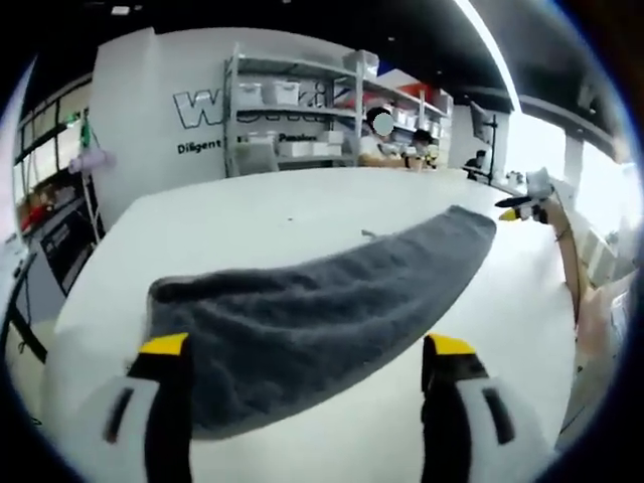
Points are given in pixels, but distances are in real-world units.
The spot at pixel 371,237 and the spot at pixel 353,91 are 325 cm apart.
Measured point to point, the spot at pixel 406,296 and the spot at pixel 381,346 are 8 cm apart.
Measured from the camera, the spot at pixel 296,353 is 15 cm away.
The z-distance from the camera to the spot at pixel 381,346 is 17 cm.
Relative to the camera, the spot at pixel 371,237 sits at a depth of 38 cm.
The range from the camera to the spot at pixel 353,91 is 262 cm.
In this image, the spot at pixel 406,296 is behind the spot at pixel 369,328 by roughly 4 cm.
